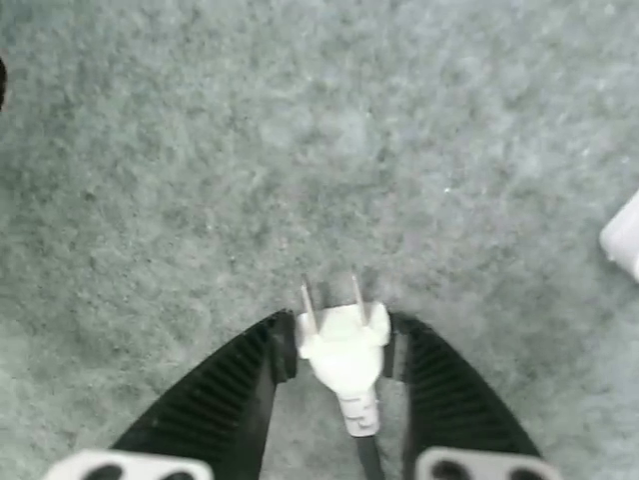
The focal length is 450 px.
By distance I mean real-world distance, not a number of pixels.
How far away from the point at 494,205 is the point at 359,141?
1.38 inches

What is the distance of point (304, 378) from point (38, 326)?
9.6 centimetres

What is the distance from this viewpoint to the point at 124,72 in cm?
11.5

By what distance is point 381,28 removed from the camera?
0.10 metres

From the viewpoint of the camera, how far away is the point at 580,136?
9.6 cm

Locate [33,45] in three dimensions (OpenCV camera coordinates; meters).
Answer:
(-0.078, -0.051, 0.118)

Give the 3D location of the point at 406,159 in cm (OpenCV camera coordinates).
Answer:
(1.9, -1.9, 10.6)

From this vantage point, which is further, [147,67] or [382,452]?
[382,452]

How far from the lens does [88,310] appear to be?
14.9 cm

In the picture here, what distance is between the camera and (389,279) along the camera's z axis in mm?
119

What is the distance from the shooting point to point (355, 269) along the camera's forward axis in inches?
4.74

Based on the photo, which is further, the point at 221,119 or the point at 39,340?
the point at 39,340

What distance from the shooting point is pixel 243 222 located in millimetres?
123

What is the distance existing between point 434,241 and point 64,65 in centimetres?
10.7

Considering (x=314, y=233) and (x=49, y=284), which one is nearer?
(x=314, y=233)

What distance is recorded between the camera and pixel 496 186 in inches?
4.09

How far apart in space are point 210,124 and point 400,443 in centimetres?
10.8

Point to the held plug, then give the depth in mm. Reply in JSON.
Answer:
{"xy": [345, 360], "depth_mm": 115}
